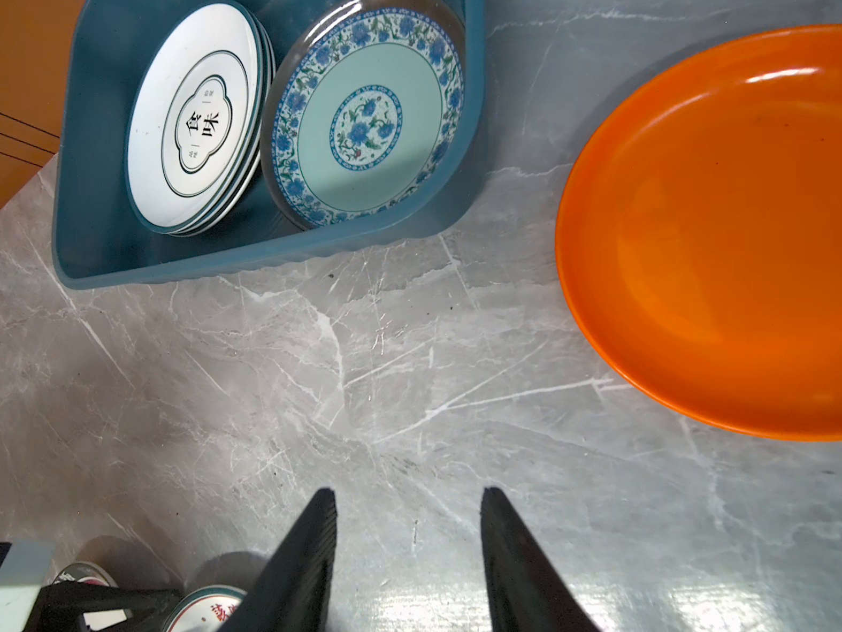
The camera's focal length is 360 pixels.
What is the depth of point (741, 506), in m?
0.150
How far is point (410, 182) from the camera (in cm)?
21.7
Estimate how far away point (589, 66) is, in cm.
19.2
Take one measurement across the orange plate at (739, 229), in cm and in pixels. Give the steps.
Physical span ≈ 14.9 cm
Opposite edges: (743, 38), (743, 433)
Span in the image = 433 - 38 = 395 px
